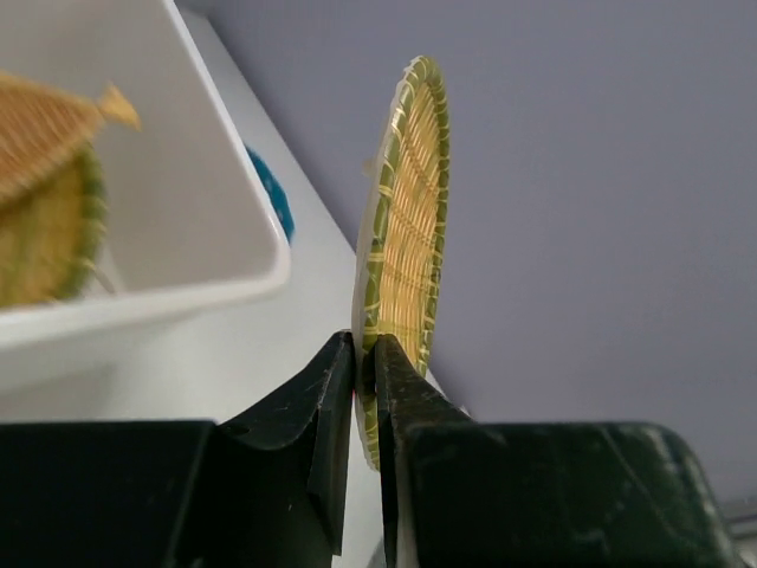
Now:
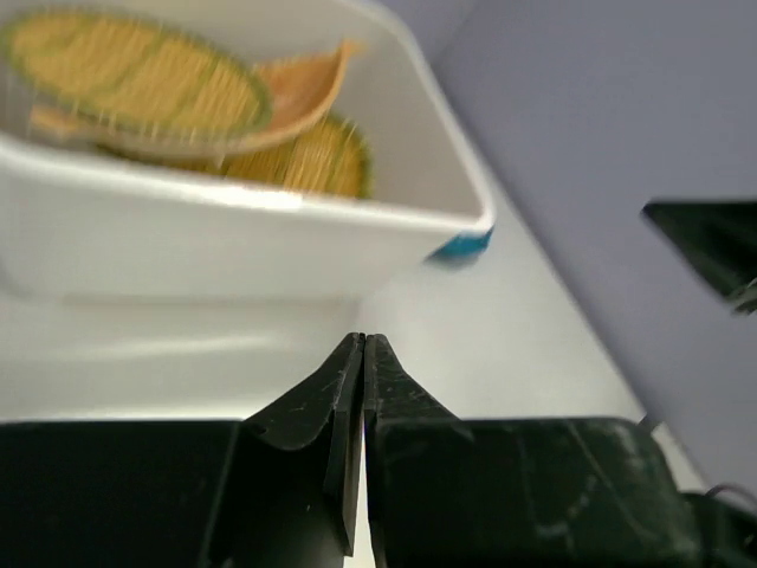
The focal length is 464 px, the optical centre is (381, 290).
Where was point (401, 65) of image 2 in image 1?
[158, 28]
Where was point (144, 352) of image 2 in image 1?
out of view
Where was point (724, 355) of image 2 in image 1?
[513, 346]
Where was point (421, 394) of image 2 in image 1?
on the gripper
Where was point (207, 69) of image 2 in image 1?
out of view
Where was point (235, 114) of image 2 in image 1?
out of view
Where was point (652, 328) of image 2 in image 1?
[454, 322]
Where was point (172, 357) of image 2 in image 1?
out of view
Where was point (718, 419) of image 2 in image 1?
[507, 401]
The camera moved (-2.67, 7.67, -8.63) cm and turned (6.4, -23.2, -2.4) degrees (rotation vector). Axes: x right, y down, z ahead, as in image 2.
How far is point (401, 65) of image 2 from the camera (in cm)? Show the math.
Same point in image 1: (158, 28)
Lens distortion: small
Without the rotation = (158, 28) rotated by (-6.4, 23.2, 2.4) degrees = (375, 109)
Parallax in y = 109 - 65 = 44 px
Pixels from centre = 109 - 290 = -181 px
Depth = (focal length · move down - pixels from centre · move ahead) / parallax = (464 · 7.67 - (-181) · (-8.63)) / 44 = (3558.88 - 1562.03) / 44 = 1996.85 / 44 = 45.4 cm
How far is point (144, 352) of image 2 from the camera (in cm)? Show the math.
Same point in image 1: out of view, so can't triangulate
Estimated depth ≈ 33.3 cm
